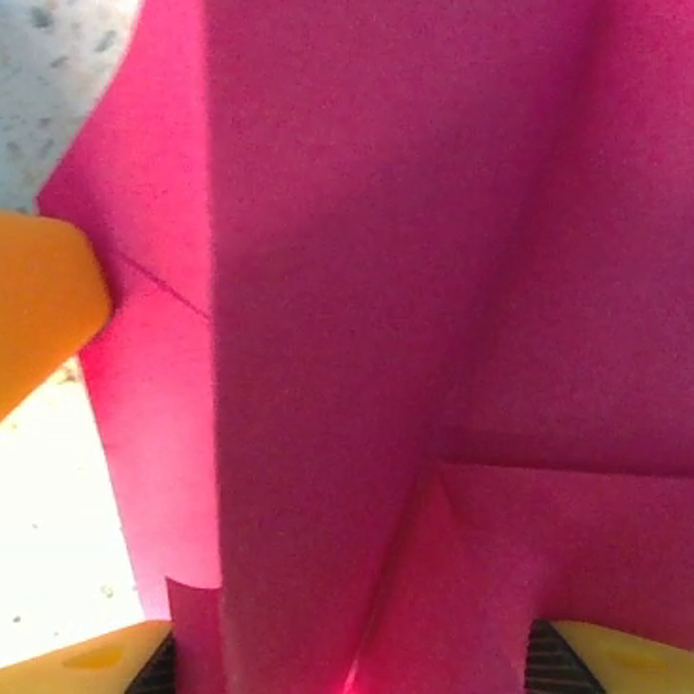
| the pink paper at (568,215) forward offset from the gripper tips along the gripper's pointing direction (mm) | 17 |
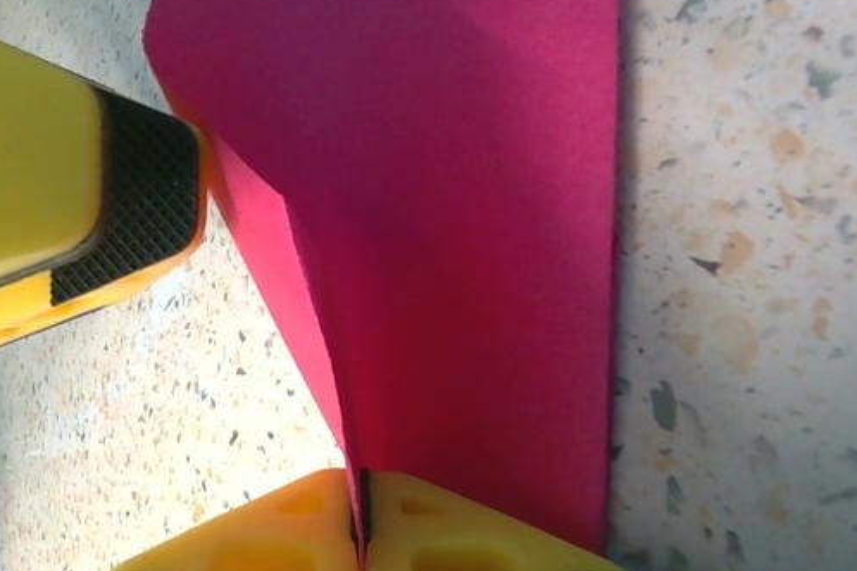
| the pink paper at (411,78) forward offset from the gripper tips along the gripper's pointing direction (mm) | 40 |
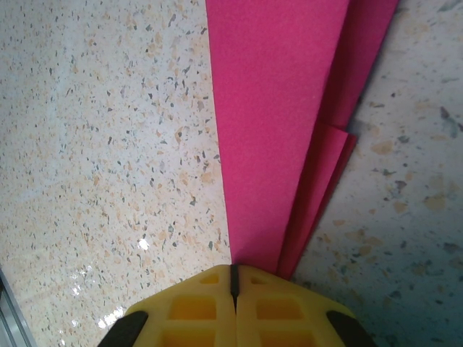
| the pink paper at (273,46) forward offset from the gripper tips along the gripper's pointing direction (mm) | 12 |
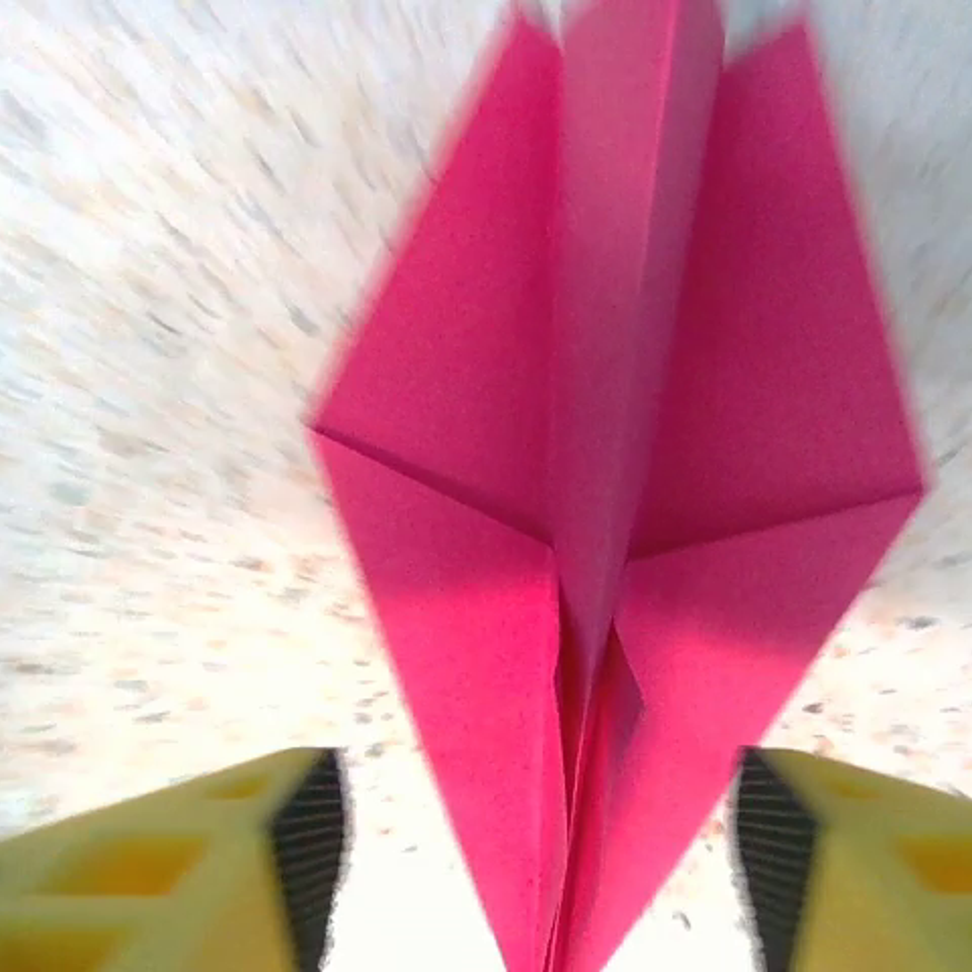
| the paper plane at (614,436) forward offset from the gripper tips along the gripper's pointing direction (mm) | 47 |
